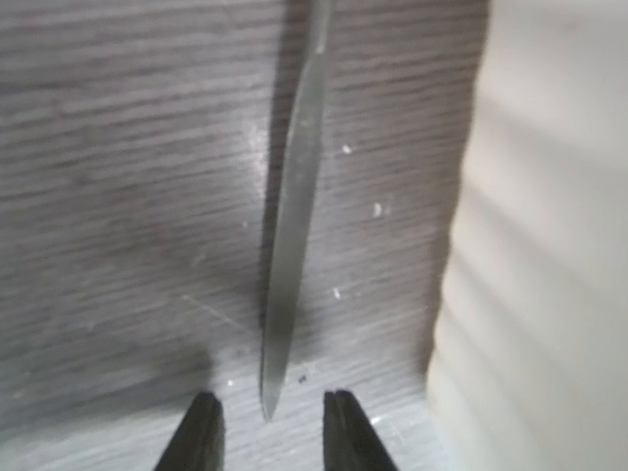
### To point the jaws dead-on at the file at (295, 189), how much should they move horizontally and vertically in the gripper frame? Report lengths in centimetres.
right by 0.5 / up by 5.3

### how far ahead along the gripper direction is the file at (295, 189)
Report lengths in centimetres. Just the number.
0.6

